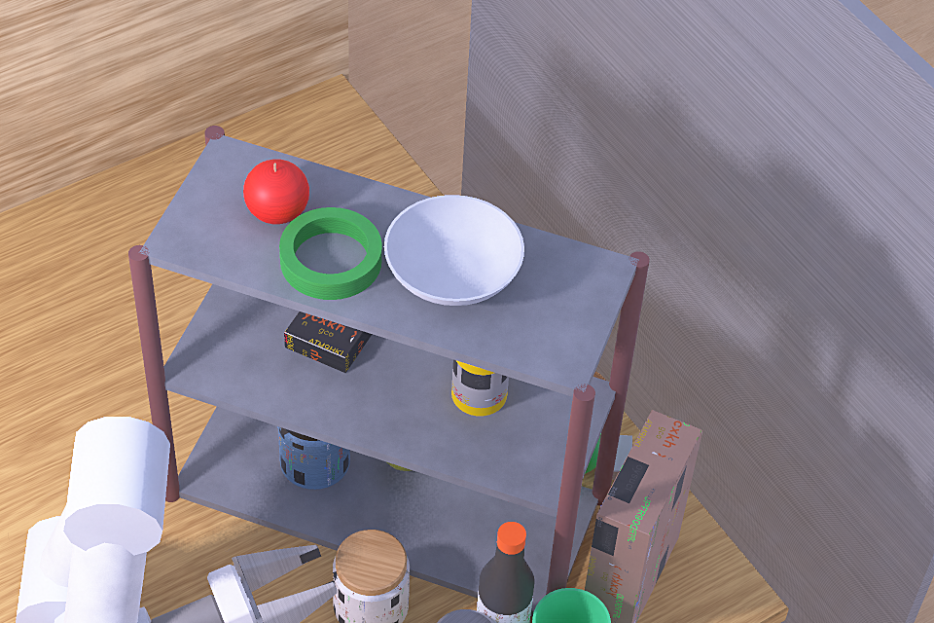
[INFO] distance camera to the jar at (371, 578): 7.2 feet
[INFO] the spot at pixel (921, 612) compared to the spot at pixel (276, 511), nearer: the spot at pixel (276, 511)
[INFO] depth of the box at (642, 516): 6.9 feet
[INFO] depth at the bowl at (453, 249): 6.7 feet
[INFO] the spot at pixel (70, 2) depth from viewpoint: 8.0 feet
